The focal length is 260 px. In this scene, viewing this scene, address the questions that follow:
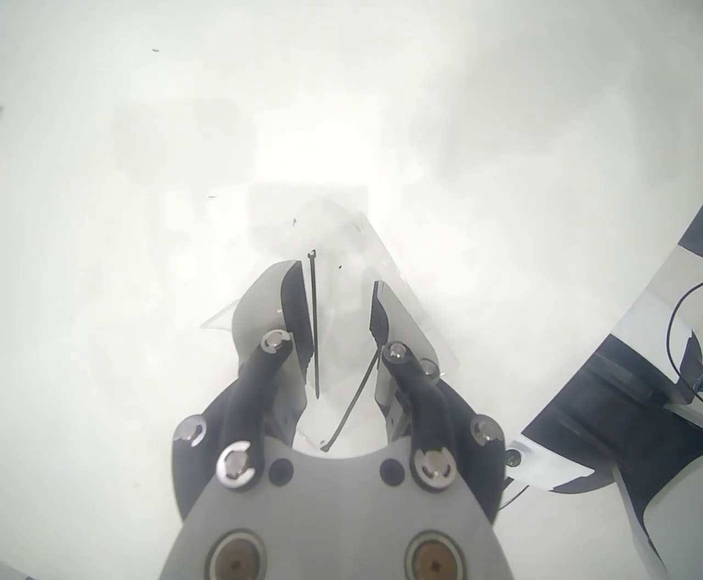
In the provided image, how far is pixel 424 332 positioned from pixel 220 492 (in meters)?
0.144

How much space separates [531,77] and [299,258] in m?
0.162

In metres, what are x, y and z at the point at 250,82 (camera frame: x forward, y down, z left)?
(0.131, -0.108, 0.047)

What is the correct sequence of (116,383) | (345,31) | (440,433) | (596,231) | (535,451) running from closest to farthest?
(440,433) < (345,31) < (596,231) < (116,383) < (535,451)

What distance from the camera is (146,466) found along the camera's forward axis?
0.664 ft

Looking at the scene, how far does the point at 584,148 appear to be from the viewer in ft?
0.467

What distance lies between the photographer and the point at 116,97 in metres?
0.130

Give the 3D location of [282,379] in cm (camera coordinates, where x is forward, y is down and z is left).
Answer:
(7.9, 2.7, 1.8)

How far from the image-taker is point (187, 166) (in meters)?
0.141

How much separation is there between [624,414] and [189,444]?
850 millimetres

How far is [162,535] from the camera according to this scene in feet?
0.746

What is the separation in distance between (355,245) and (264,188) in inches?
2.37

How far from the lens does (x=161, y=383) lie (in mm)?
180

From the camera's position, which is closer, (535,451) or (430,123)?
(430,123)

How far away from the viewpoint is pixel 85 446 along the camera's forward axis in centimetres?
19.6

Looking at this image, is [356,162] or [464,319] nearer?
[356,162]

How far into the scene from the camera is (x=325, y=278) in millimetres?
161

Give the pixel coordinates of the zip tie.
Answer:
(314, 307)
